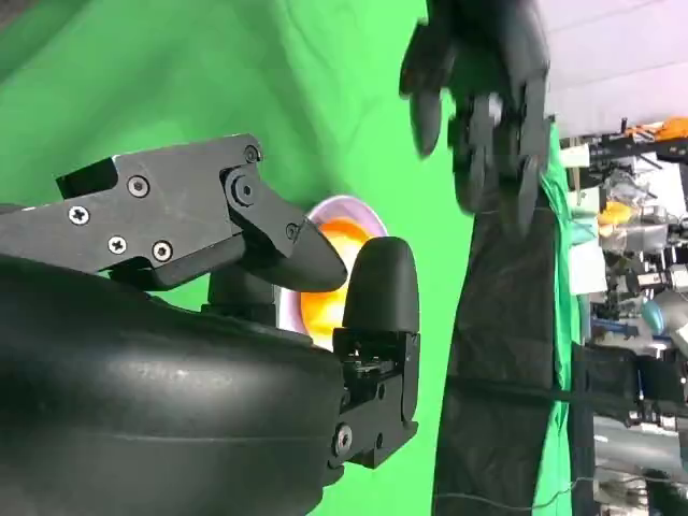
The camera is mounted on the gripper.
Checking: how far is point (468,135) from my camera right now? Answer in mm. About 252 millimetres
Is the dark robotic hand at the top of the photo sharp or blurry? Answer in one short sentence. The hand at the top looks blurry.
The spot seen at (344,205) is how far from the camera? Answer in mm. About 330 millimetres
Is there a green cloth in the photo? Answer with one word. Yes
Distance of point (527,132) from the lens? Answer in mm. About 236 millimetres
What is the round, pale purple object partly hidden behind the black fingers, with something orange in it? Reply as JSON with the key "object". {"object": "bowl"}
